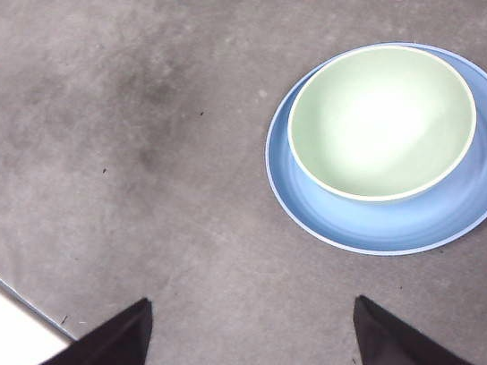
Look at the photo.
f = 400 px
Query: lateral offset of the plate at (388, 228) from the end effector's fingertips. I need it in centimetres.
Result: Around 11.2 cm right.
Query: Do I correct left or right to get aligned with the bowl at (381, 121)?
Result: Right, judging by the image.
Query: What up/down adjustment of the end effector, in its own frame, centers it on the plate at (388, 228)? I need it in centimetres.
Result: The gripper should go 6.0 cm down.
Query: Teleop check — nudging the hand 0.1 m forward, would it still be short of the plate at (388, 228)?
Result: Yes.
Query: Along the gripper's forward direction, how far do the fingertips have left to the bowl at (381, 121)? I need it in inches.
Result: Around 10.9 in to go.
